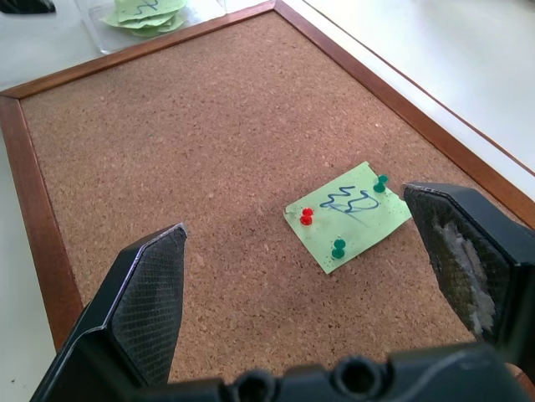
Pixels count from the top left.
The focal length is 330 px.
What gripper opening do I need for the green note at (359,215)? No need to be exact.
5 centimeters.
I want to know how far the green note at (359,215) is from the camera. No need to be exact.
22 centimeters.
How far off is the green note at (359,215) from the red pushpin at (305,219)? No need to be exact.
4 centimeters.
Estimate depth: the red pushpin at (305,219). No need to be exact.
21 centimeters.
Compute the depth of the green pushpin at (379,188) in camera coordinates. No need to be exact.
22 centimeters.
